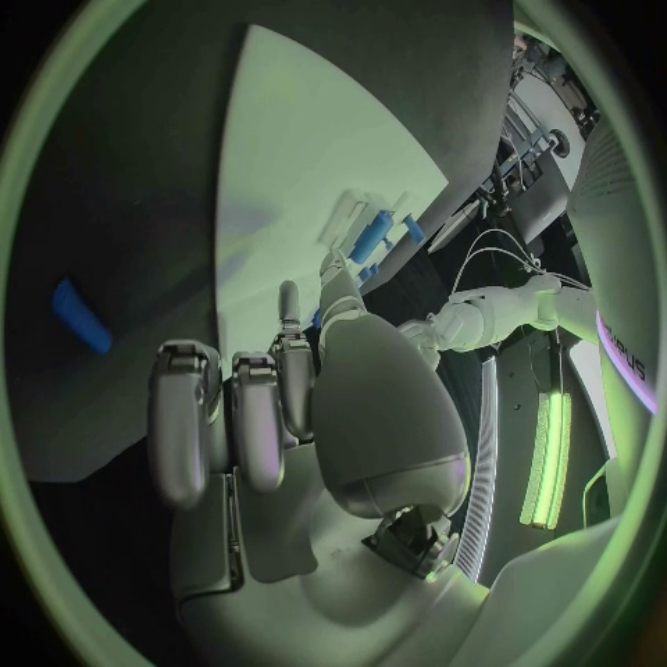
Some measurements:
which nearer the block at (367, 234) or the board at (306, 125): board
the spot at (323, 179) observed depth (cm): 12.3
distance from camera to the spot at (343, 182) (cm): 13.8
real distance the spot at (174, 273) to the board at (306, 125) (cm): 11.1
